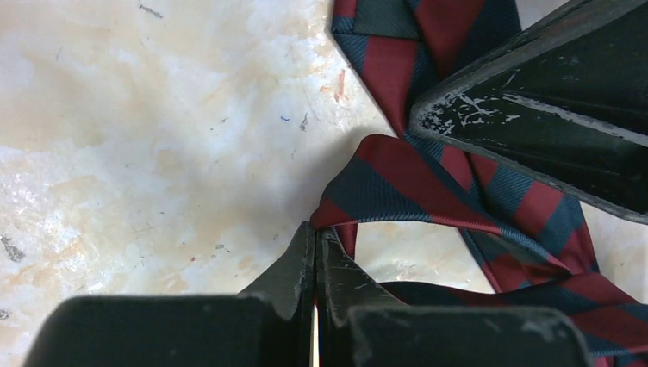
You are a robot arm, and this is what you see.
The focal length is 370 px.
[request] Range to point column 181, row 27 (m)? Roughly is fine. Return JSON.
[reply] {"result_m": 0.12}
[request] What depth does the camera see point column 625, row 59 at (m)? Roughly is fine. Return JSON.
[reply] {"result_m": 0.10}
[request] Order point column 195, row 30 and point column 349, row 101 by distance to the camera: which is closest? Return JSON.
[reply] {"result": "point column 195, row 30"}
